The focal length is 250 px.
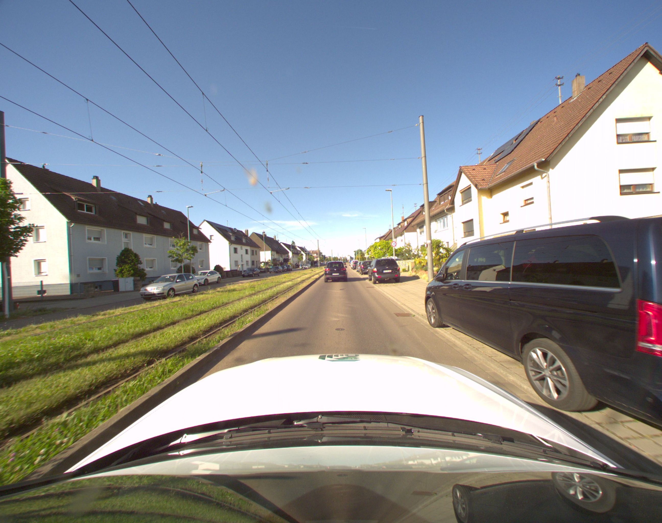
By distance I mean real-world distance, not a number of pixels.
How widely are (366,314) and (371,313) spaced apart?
19cm

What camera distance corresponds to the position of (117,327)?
6.22 metres

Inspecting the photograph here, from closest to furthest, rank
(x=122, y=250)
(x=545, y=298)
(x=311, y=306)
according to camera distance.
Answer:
(x=545, y=298) < (x=311, y=306) < (x=122, y=250)

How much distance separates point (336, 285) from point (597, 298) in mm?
14724

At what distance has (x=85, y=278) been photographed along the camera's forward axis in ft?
73.0

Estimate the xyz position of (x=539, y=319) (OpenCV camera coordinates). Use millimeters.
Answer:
(2184, 626, 2653)

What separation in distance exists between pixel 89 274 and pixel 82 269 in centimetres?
73

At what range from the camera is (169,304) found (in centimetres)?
1077

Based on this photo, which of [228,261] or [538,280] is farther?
[228,261]

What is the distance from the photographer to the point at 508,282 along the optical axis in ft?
10.3

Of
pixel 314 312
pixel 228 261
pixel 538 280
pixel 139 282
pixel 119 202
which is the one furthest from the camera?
pixel 228 261

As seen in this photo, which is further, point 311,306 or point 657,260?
point 311,306

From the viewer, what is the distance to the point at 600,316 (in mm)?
2038

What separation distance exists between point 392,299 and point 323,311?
143 inches

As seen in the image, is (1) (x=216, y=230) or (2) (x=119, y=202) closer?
(2) (x=119, y=202)

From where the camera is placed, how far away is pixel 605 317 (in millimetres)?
2005

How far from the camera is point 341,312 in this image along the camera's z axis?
25.6ft

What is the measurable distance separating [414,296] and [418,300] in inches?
42.5

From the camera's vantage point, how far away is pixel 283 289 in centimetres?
1470

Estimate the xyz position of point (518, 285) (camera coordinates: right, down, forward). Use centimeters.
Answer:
(219, 30, 297)

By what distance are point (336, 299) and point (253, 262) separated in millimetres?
58824

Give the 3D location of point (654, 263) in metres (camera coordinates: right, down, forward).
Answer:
(2.36, 0.03, 1.83)

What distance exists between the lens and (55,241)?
2105 cm
